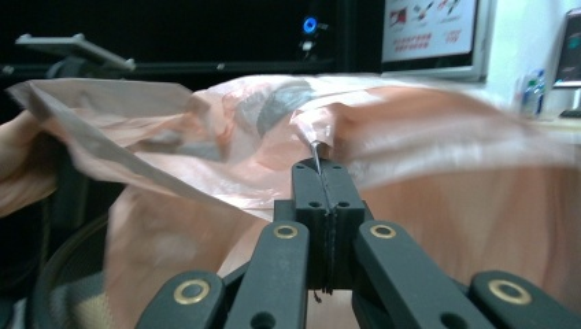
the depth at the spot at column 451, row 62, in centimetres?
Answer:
I'd say 142.2 centimetres.
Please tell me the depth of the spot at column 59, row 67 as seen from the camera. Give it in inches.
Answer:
The depth is 10.0 inches.
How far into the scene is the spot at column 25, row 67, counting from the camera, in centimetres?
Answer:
About 102.4 centimetres.
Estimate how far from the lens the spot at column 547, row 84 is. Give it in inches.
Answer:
Its depth is about 55.4 inches.
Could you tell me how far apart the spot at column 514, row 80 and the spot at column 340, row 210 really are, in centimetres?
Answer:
155.1 centimetres or so.
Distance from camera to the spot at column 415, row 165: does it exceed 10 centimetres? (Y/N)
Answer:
Y.
